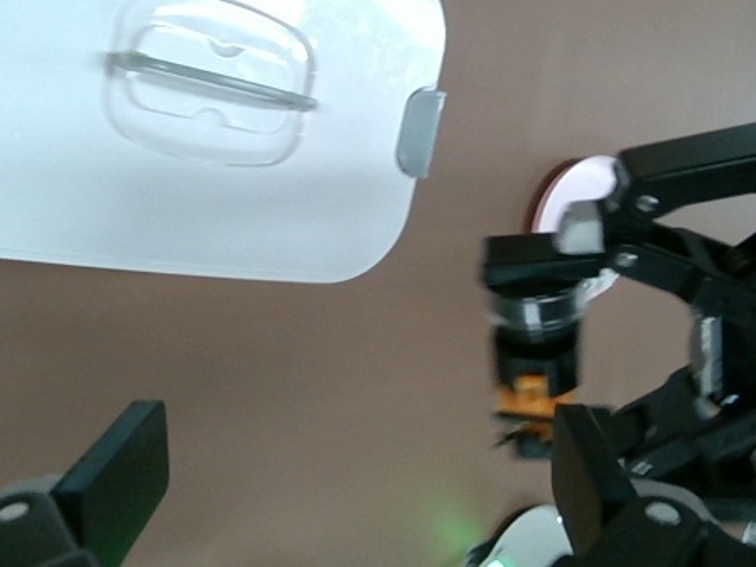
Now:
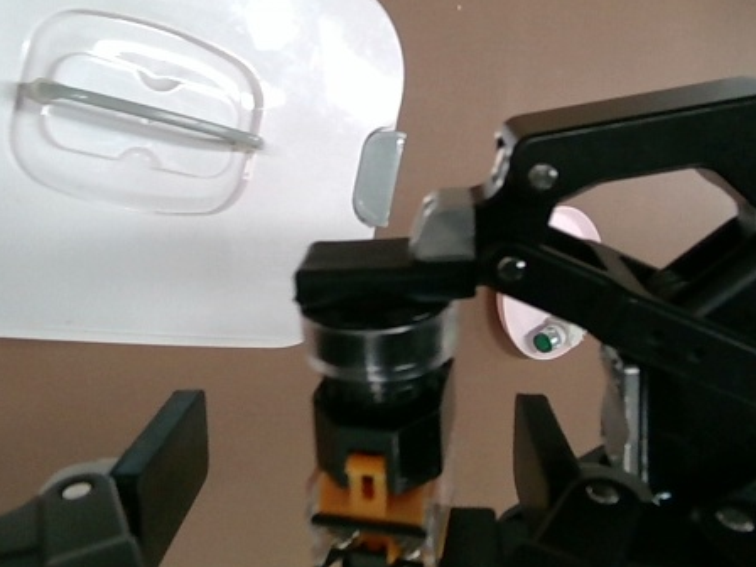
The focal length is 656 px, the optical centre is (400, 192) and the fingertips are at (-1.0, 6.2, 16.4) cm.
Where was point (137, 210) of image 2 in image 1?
[208, 162]
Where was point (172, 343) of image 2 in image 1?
[236, 276]
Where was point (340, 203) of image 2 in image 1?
[384, 156]
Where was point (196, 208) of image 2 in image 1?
[258, 160]
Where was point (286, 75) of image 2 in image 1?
[336, 40]
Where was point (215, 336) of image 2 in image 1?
[272, 272]
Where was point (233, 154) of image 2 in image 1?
[289, 112]
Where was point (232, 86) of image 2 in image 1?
[289, 52]
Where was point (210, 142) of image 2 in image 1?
[270, 102]
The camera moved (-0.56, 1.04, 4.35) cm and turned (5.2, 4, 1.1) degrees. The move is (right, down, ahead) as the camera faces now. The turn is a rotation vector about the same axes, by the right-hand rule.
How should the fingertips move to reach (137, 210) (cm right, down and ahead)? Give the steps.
Same point in image 1: (208, 162)
Lens distortion: small
Corrected for the turn = (208, 162) rotated by (-5.2, -4, -1.1) degrees = (157, 226)
Parallax in x = 157 − 137 = 20 px
Pixels from centre = 157 − 400 = -243 px
Depth = (focal length × move right − pixels from centre × move ahead) ÷ parallax = (656 × (-0.56) − (-243) × 4.35) ÷ 20 = (-367.36 − (-1057.05)) ÷ 20 = 689.69 ÷ 20 = 34.5 cm
Right of the camera = (x − centre x) × depth ÷ focal length = (137 − 400) × 34.5 ÷ 656 = -13.8 cm
Down from the camera = (y − centre y) × depth ÷ focal length = (210 − 192) × 34.5 ÷ 656 = 0.9 cm
From the fingertips = (right, down, depth) − fingertips = (-13.8, 0.9, 34.5) − (-1.0, 6.2, 16.4) = (-12.8, -5.3, 18.1) cm
If I closed now, would that point be between the fingertips? no
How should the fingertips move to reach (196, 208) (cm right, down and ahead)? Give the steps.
Same point in image 1: (258, 160)
Lens distortion: small
Corrected for the turn = (258, 160) rotated by (-5.2, -4, -1.1) degrees = (209, 223)
Parallax in y = 223 − 208 = 15 px
Pixels from centre = 223 − 192 = 31 px
Depth = (focal length × move down − pixels from centre × move ahead) ÷ parallax = (656 × 1.04 − 31 × 4.35) ÷ 15 = (682.24 − 134.85) ÷ 15 = 547.39 ÷ 15 = 36.5 cm
Right of the camera = (x − centre x) × depth ÷ focal length = (196 − 400) × 36.5 ÷ 656 = -11.4 cm
Down from the camera = (y − centre y) × depth ÷ focal length = (208 − 192) × 36.5 ÷ 656 = 0.9 cm
From the fingertips = (right, down, depth) − fingertips = (-11.4, 0.9, 36.5) − (-1.0, 6.2, 16.4) = (-10.4, -5.3, 20.1) cm
If I closed now, would that point be between the fingertips? no
